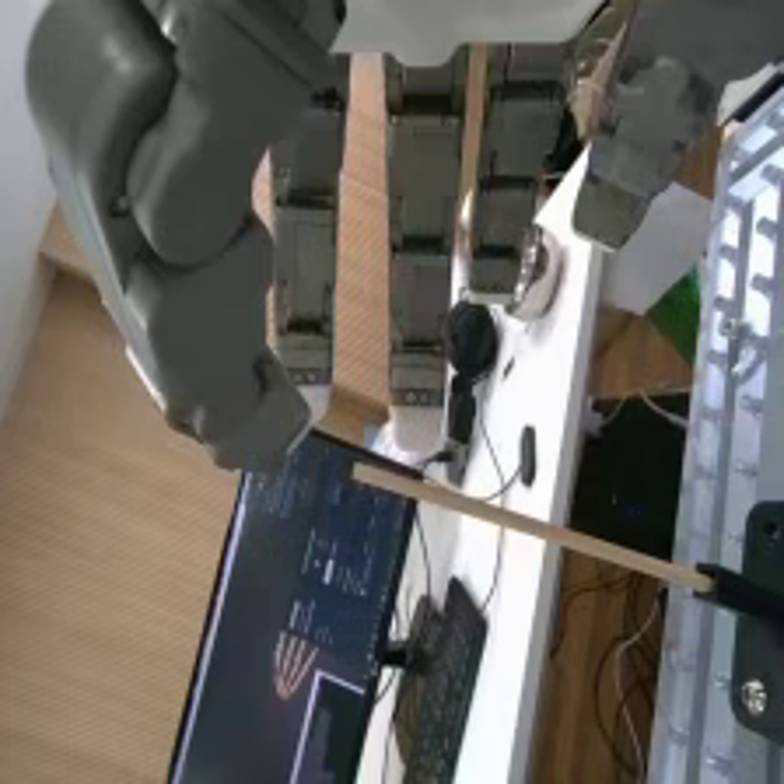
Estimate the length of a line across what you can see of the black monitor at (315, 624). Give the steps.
Physical size ≈ 31.4 cm
Opposite edges: (215, 600), (385, 642)
Size in pixels = sqrt((385 - 215)^2 + (642 - 600)^2) = 175 px
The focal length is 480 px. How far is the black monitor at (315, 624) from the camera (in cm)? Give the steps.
Depth = focal length * physical size / size in pixels = 480 * 31.4 / 175 = 86.1 cm
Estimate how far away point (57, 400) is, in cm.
243.9
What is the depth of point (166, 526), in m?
2.435
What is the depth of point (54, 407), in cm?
243.3
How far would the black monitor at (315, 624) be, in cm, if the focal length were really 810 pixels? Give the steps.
Depth = focal length * physical size / size in pixels = 810 * 31.4 / 175 = 145.3 cm
